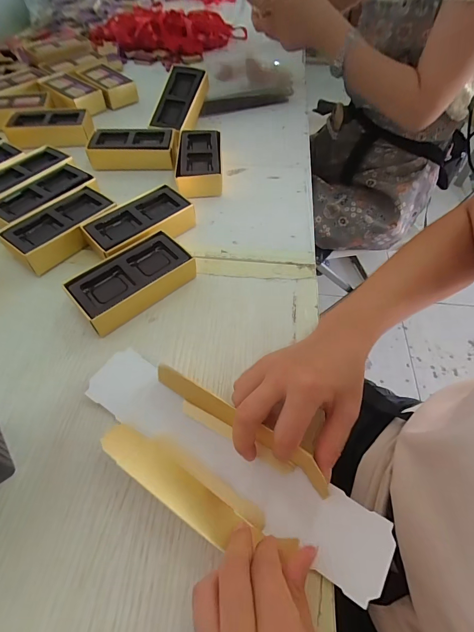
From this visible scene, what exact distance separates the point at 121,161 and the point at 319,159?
508 mm

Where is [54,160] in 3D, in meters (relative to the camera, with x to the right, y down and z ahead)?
(-0.245, -0.208, 0.438)

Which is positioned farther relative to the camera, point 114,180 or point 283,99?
point 283,99

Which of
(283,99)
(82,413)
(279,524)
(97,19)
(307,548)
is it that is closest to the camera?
(307,548)

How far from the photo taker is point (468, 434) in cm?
21.5

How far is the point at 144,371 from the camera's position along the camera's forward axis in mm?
284

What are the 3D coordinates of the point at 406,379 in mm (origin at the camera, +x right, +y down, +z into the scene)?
(550, 204, 1059)

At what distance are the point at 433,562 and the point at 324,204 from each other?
643 mm

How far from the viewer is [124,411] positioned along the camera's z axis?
10.41 inches

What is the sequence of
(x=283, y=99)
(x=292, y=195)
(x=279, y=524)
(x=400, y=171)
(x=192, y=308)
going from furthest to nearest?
(x=400, y=171) > (x=283, y=99) > (x=292, y=195) > (x=192, y=308) > (x=279, y=524)

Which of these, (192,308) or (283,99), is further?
(283,99)

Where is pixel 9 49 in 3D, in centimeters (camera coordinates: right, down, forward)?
(-46.6, -54.6, 67.1)

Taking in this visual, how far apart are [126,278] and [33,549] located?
21.8 cm

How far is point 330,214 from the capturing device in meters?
0.717

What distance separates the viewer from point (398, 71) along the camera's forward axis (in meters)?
0.564

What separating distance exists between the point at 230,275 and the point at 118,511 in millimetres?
232

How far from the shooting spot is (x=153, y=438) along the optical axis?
25.3 cm

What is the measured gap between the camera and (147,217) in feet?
1.212

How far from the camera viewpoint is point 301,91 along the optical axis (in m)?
0.590

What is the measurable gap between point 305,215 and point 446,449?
286 millimetres

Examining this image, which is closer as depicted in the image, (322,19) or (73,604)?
(73,604)

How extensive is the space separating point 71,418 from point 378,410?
0.332 metres

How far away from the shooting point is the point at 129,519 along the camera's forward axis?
0.746ft
